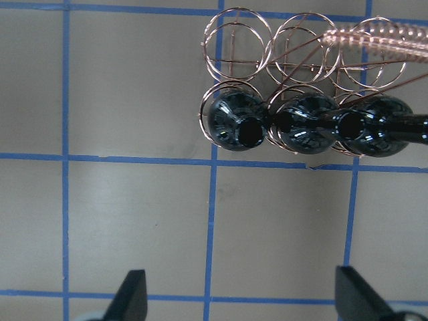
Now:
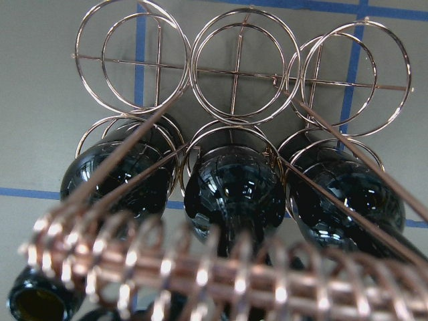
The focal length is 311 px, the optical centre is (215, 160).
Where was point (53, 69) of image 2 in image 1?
[158, 68]
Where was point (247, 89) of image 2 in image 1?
[294, 74]
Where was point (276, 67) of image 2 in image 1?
[313, 60]
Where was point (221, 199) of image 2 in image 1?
[307, 114]
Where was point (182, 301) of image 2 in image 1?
on the gripper
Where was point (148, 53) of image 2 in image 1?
[224, 54]
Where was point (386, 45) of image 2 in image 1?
hidden
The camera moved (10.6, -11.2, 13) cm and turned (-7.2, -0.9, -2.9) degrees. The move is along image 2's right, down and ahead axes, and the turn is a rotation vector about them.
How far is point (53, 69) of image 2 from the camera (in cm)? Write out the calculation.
Same point in image 1: (158, 68)
Lens distortion: small
Corrected for the turn = (158, 68) rotated by (7.2, 0.9, 2.9) degrees = (166, 21)
Disparity in x = 166 − 53 = 113 px
Pixels from centre = 166 − 215 = -49 px
Depth = (focal length × move right − pixels from centre × move ahead) / disparity = (311 × 10.6 − (-49) × 13) / 113 = (3296.6 − (-637)) / 113 = 3933.6 / 113 = 34.8 cm
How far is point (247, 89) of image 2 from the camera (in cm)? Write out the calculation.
Same point in image 1: (294, 74)
Lens distortion: small
Corrected for the turn = (294, 74) rotated by (7.2, 0.9, 2.9) degrees = (308, 34)
Disparity in x = 308 − 247 = 61 px
Pixels from centre = 308 − 215 = 93 px
Depth = (focal length × move right − pixels from centre × move ahead) / disparity = (311 × 10.6 − 93 × 13) / 61 = (3296.6 − 1209) / 61 = 2087.6 / 61 = 34.2 cm
